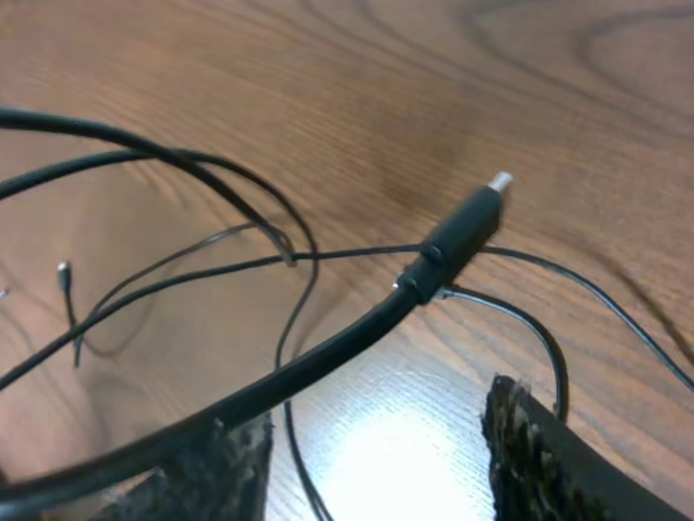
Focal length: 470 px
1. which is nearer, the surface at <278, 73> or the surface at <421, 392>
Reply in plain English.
Looks like the surface at <421, 392>.
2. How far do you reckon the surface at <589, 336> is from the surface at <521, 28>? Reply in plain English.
They're about 22.9 cm apart.
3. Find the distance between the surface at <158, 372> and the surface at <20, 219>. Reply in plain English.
roughly 33.0 cm
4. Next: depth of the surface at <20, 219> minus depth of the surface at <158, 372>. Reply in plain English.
The surface at <20, 219> sits 15.7 cm further back.
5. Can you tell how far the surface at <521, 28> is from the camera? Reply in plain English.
34.2 cm from the camera.
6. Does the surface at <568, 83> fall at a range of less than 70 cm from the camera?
yep
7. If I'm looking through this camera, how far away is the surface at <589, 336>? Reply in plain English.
The depth is 29.3 cm.
